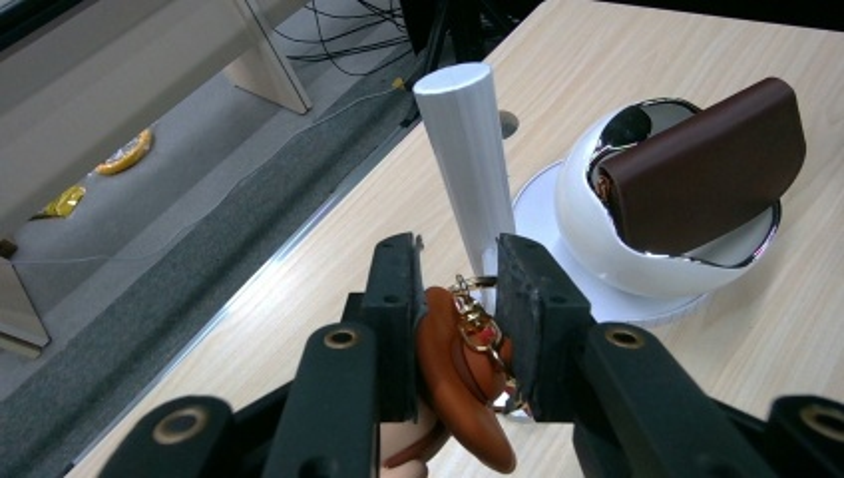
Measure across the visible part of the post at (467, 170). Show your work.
Actual size ≈ 1.9 cm
Endpoints: (442, 179), (505, 159)
Apparent size = √((505 − 442)² + (179 − 159)²) = 66 px
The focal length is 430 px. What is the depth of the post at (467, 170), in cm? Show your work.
Distance from the camera = focal length × actual size ÷ apparent size = 430 × 1.9 ÷ 66 = 12.4 cm
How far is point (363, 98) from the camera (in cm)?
169.3
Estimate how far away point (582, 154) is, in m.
0.272
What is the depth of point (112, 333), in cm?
130.8
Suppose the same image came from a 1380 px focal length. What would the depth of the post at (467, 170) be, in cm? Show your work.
Distance from the camera = focal length × actual size ÷ apparent size = 1380 × 1.9 ÷ 66 = 39.7 cm
